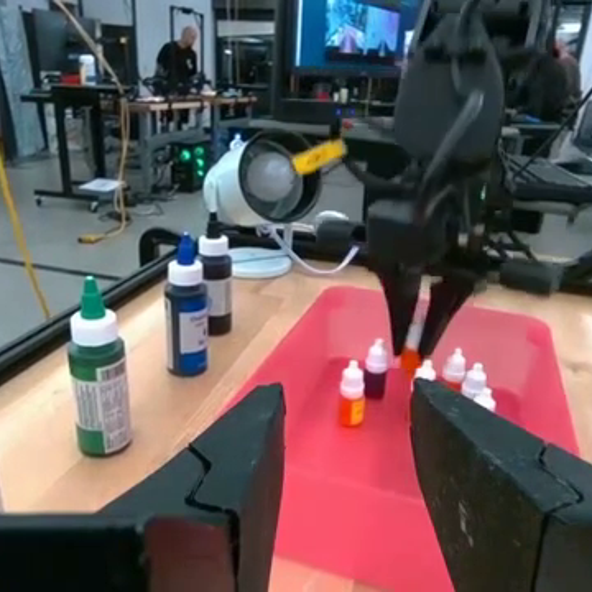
What planar move lines the claw up with the red tray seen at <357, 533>, no forward motion?
a. right by 0.8 in / down by 5.5 in
b. right by 0.8 in / up by 5.5 in
c. left by 0.8 in / down by 5.5 in
d. left by 0.8 in / up by 5.5 in
a. right by 0.8 in / down by 5.5 in
Figure out the distance from the fingertips to the green-capped bottle seen at <97, 344>.
a. 75.4 in
b. 38.0 in
c. 19.2 in
d. 9.7 in
d. 9.7 in
up/down in my cam frame to face the small food coloring bottle seen at <352, 402>
a. down
b. up
a. down
